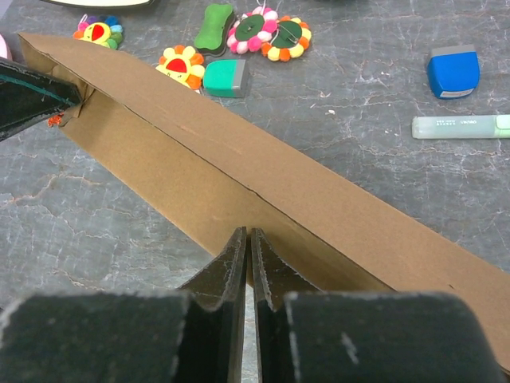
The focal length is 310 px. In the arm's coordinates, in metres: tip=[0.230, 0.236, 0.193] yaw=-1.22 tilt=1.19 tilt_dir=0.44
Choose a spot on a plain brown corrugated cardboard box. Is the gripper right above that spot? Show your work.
Plain brown corrugated cardboard box: pixel (225, 193)
Going straight down, the gripper lands at: (290, 267)
Gap right in the image ≈ -0.014 m
Gap up in the image ≈ 0.023 m
Image right, in the arm's axes = (cos(yaw), sin(yaw)) = (cos(-1.22), sin(-1.22)) = (0.344, -0.939)
Image up, in the arm's axes = (-sin(yaw), cos(yaw)) = (0.939, 0.344)
Move = gap right · image right + gap up · image up = -0.014 · (0.344, -0.939) + 0.023 · (0.939, 0.344) = (0.017, 0.021) m
New position = tip + move = (0.230, 0.236) + (0.017, 0.021) = (0.247, 0.257) m
Length of the move = √(0.017² + 0.021²) = 0.027 m
Lined up (within 0.02 m)? 0.027 ≥ 0.02, so no
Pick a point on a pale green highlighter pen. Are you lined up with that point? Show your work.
Pale green highlighter pen: pixel (452, 127)
Going straight down, the gripper lands at: (290, 267)
Gap right in the image ≈ 0.170 m
Gap up in the image ≈ 0.132 m
Image right, in the arm's axes = (cos(yaw), sin(yaw)) = (cos(-1.22), sin(-1.22)) = (0.344, -0.939)
Image up, in the arm's axes = (-sin(yaw), cos(yaw)) = (0.939, 0.344)
Move = gap right · image right + gap up · image up = 0.170 · (0.344, -0.939) + 0.132 · (0.939, 0.344) = (0.182, -0.114) m
New position = tip + move = (0.230, 0.236) + (0.182, -0.114) = (0.412, 0.122) m
Length of the move = √(0.182² + (-0.114)²) = 0.215 m
Lined up (within 0.02 m)? 0.215 ≥ 0.02, so no
